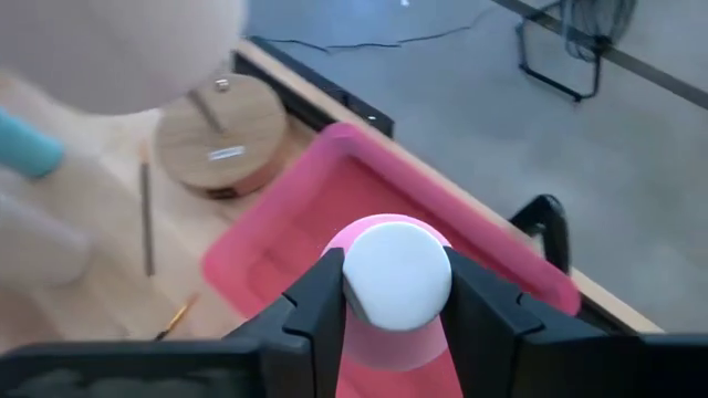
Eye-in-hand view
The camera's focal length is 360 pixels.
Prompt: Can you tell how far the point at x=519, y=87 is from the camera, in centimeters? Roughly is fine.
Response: Roughly 145 centimeters.

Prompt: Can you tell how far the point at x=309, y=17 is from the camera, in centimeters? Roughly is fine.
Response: Roughly 164 centimeters.

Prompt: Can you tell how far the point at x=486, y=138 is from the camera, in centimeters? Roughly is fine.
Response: Roughly 136 centimeters.

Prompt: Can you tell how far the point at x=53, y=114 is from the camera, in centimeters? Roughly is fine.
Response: Roughly 44 centimeters.

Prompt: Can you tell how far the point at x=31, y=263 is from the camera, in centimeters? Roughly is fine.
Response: Roughly 30 centimeters.

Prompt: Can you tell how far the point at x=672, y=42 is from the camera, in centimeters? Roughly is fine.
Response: Roughly 150 centimeters.

